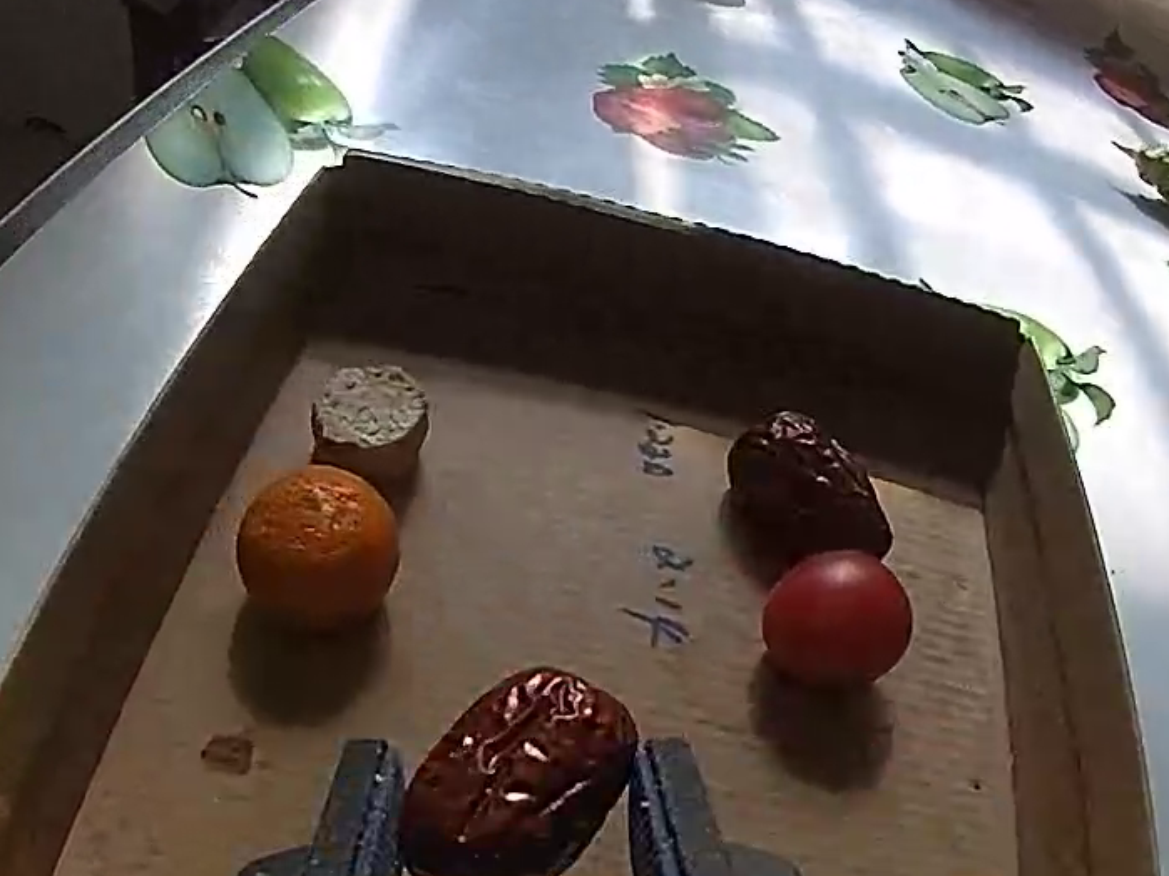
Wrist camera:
(1) If the orange at 321,539 started tipping sideways toward the wrinkled red date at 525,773, which side of the orange at 321,539, left or right as the camera sees it, would need a brace?
(1) right (2) left
Solution: (1)
(2) Once the image is turned upside down by a half-turn rotation, is the wrinkled red date on the left or right of the orange at 321,539?
(1) left (2) right
Solution: (1)
(3) For an observer way out past the orange at 321,539 and the wrinkled red date, facing the camera, which would be the foreground object, the wrinkled red date or the orange at 321,539?
(1) the wrinkled red date (2) the orange
Solution: (2)
(4) Should the photographer's focus distance for the wrinkled red date be set farther or nearer compared with that for the orange at 321,539?
(1) farther (2) nearer
Solution: (2)
